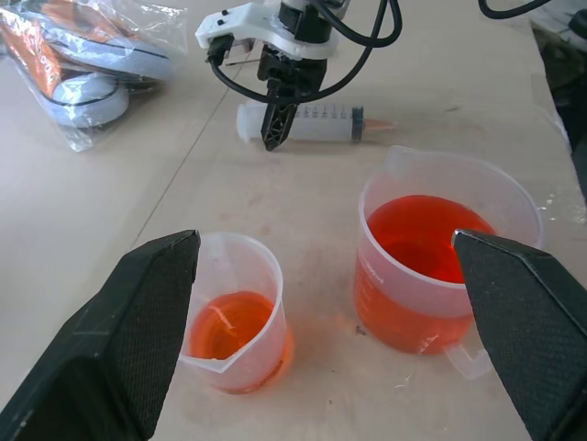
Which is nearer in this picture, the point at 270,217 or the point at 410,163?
the point at 410,163

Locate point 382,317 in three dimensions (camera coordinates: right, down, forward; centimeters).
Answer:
(5.5, 6.1, 23.0)

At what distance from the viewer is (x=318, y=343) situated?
0.250m

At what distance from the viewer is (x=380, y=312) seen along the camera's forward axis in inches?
9.01

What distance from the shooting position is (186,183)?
1.151 ft

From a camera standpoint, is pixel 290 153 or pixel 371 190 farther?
pixel 290 153

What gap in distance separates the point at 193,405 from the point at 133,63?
1.181 feet

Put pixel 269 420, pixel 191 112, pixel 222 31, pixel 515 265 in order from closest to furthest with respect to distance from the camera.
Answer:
pixel 515 265 → pixel 269 420 → pixel 222 31 → pixel 191 112

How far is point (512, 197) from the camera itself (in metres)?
0.217

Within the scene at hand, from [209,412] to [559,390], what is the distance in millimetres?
214

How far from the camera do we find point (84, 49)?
38.0cm

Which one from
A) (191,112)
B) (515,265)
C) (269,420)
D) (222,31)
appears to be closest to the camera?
(515,265)

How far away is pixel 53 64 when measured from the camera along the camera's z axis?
398mm

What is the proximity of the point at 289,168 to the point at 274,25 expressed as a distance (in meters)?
0.125

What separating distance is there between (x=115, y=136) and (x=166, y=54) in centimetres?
11.5

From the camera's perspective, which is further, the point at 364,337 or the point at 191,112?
the point at 191,112

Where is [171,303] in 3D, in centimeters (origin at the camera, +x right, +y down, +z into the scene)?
(-2.7, 1.8, 7.7)

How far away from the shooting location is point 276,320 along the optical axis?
216mm

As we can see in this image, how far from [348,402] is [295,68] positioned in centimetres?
26.3

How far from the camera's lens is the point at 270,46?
30.5 centimetres

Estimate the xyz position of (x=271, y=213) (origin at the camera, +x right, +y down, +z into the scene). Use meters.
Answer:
(-0.022, -0.007, 0.323)

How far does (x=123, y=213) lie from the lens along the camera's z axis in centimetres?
33.0

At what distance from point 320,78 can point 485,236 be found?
0.901 ft
